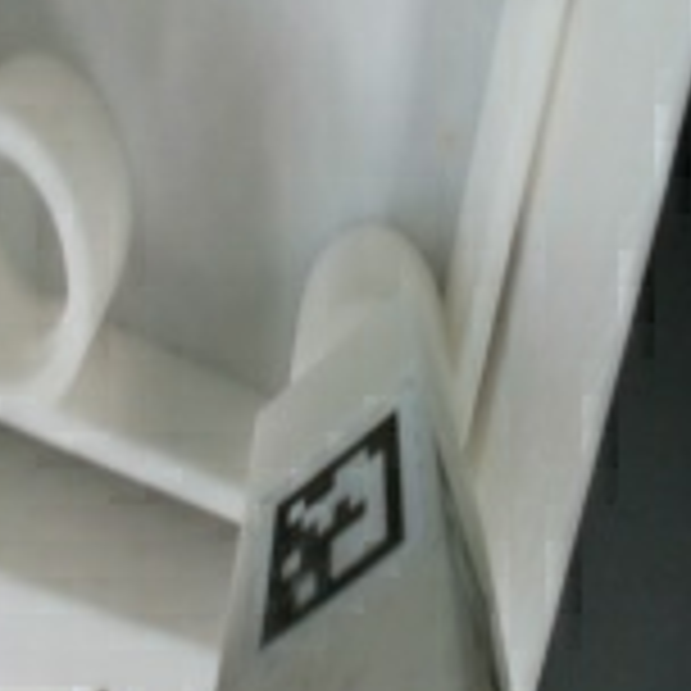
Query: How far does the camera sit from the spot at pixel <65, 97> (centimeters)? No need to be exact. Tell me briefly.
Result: 14 centimeters from the camera.
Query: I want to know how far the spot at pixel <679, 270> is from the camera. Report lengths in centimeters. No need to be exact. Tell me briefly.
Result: Looks like 16 centimeters.
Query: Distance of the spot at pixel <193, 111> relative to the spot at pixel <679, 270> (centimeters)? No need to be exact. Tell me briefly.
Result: About 11 centimeters, straight-line.
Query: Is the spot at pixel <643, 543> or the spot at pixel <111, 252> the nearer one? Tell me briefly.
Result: Should be the spot at pixel <111, 252>.
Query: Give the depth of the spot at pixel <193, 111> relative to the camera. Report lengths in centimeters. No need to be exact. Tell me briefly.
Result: 15 centimeters from the camera.
